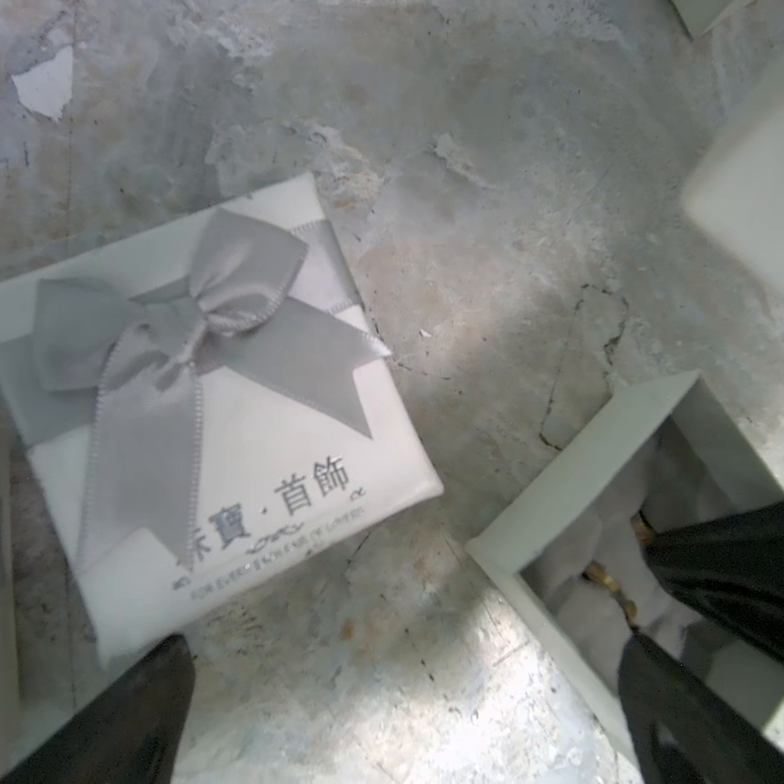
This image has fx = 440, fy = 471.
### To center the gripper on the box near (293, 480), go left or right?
Left, no doubt.

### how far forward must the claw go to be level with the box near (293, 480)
0.011 meters.

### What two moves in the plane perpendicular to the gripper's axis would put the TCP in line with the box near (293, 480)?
The gripper should go 0.023 meters to the left and 0.034 meters up.

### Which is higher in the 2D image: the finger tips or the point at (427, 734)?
The finger tips are higher in the 2D image.

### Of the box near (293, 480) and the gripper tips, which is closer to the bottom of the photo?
The gripper tips are nearer the bottom of the photo than the box near (293, 480).

